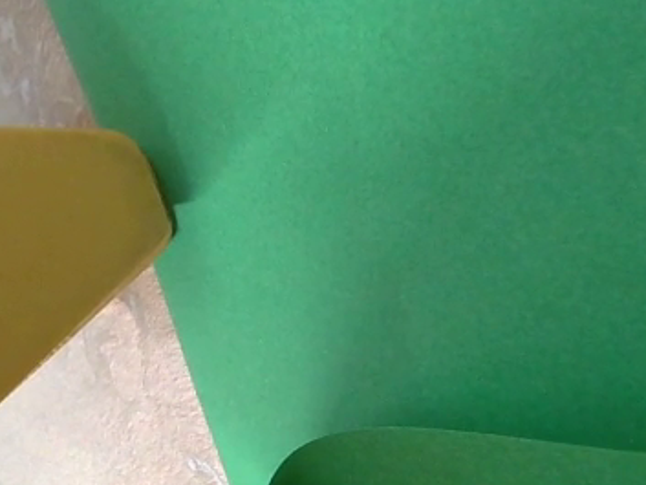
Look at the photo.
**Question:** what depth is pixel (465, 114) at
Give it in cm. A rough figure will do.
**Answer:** 7 cm

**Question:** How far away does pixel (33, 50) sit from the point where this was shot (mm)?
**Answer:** 116 mm

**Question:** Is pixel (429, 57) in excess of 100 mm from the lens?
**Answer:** Nope

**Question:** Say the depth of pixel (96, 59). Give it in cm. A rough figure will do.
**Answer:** 10 cm

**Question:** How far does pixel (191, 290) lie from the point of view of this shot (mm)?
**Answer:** 105 mm

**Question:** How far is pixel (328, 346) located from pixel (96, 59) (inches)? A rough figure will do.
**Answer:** 2 in

